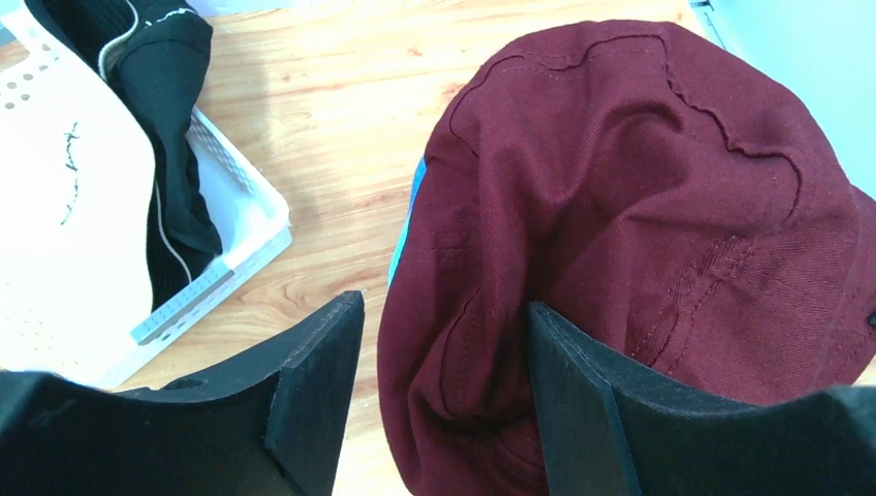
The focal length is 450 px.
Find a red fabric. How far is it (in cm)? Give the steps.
Pixel: (636, 196)
Edges: (382, 320), (833, 156)
Apparent size = √((833 - 382)² + (320 - 156)²) = 480 px
Real size ≈ 13.9 cm
Depth = focal length × real size / apparent size = 450 × 13.9 / 480 = 13.0 cm
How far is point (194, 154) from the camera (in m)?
0.41
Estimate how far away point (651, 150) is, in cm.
12.5
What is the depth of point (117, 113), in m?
0.30
